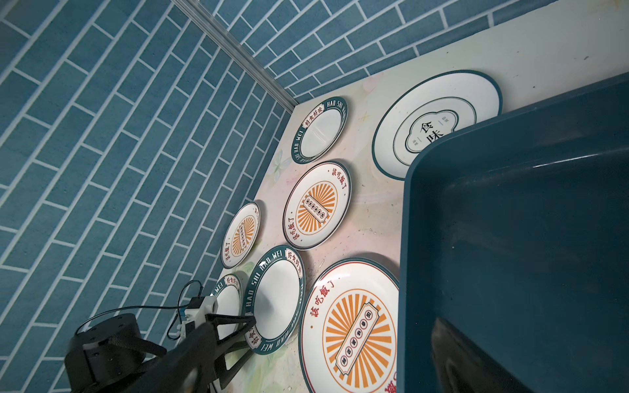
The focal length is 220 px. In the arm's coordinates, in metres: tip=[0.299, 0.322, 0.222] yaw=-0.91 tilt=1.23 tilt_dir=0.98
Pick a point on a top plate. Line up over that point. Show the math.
Top plate: at (457, 99)
Spot straight below the gripper: (454, 358)
Offset right in the image ≈ 0.113 m
Offset up in the image ≈ 0.301 m
Image right, in the arm's axes = (cos(yaw), sin(yaw)) = (cos(-0.91), sin(-0.91)) = (0.614, -0.790)
Image up, in the arm's axes = (-sin(yaw), cos(yaw)) = (0.790, 0.614)
Move = offset right · image right + offset up · image up = 0.113 · (0.614, -0.790) + 0.301 · (0.790, 0.614) = (0.307, 0.096) m
Target = tip + move = (0.299, 0.322) + (0.307, 0.096) = (0.606, 0.418) m
Length of the move = √(0.307² + 0.096²) = 0.322 m
Lined up before moving (within 0.02 m)? 0.322 ≥ 0.02, so no
